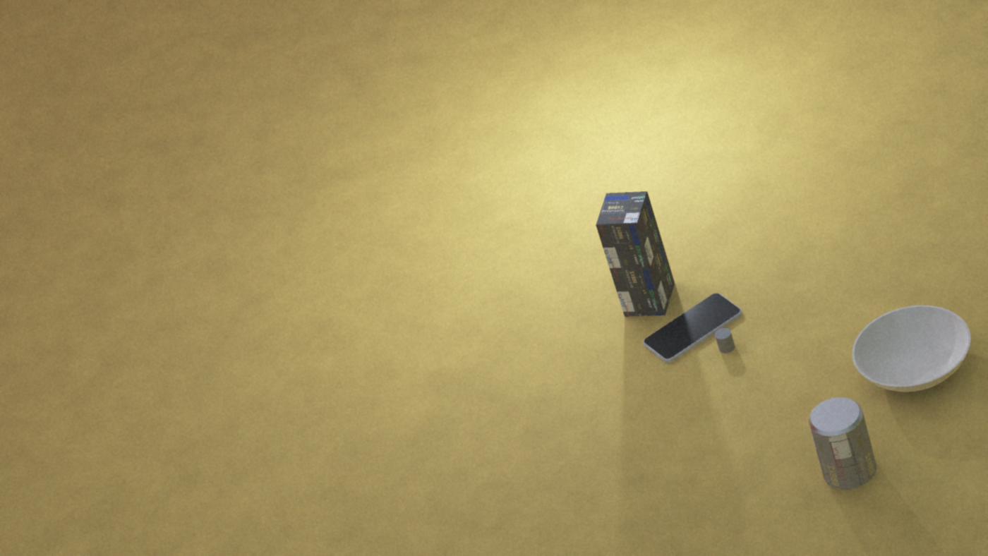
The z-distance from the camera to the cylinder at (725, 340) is 476 centimetres.
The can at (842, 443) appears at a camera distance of 444 centimetres.
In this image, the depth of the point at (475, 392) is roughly 486 centimetres.
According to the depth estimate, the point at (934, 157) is 499 centimetres from the camera.
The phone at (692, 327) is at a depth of 483 centimetres.
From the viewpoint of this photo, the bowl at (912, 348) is 468 centimetres away.
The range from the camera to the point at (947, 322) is 466 centimetres.
